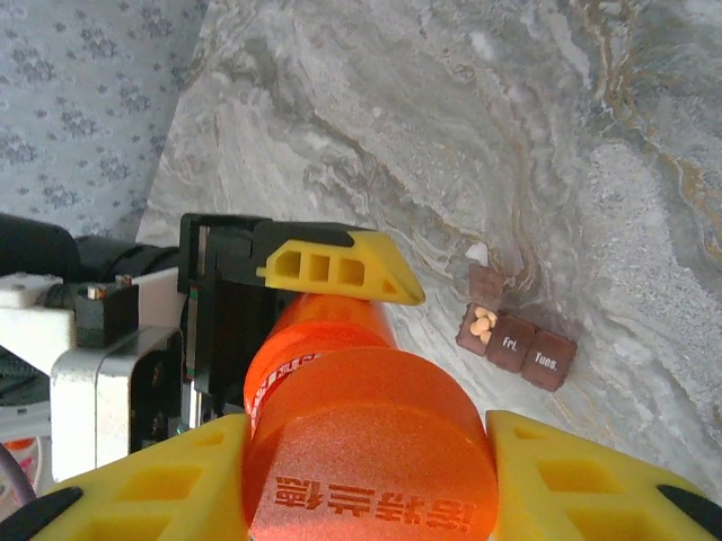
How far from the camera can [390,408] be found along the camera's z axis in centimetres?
7.4

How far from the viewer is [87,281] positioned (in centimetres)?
21.2

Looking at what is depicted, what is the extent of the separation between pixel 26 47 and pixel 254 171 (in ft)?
1.09

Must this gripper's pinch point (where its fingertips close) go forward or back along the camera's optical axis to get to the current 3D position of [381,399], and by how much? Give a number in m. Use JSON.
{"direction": "back", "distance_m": 0.019}

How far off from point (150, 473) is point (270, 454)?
19mm

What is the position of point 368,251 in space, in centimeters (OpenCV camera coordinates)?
(0.2, -0.7, 17.0)

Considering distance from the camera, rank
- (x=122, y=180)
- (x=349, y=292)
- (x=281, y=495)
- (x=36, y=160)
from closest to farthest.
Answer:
(x=281, y=495) < (x=349, y=292) < (x=36, y=160) < (x=122, y=180)

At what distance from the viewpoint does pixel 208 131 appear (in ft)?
1.99

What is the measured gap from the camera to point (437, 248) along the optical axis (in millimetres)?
399

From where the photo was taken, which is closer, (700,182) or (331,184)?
(700,182)

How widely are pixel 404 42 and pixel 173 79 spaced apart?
448mm

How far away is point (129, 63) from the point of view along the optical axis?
2.112ft

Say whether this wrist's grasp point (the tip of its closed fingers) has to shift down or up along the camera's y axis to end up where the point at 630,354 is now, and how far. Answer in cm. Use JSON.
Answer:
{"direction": "down", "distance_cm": 2.3}

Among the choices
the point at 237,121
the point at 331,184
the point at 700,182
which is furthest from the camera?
the point at 237,121

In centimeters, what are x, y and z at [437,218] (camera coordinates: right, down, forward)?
(6.8, -4.8, 40.0)

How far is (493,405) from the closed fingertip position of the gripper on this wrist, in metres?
0.30

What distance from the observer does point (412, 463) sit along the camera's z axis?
0.08 metres

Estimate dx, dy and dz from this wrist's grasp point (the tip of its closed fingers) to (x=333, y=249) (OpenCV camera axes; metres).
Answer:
(-0.012, -0.044, 0.076)

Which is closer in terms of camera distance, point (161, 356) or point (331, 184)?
point (161, 356)

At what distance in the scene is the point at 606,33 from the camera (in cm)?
32.1

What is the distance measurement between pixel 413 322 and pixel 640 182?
0.696 ft

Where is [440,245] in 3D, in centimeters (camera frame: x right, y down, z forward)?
(7.0, -2.3, 39.7)

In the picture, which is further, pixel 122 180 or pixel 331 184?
pixel 122 180

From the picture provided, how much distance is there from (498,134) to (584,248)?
0.387 ft

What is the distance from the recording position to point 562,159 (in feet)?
1.11

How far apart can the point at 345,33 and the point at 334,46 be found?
0.061ft

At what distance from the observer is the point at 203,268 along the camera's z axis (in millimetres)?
183
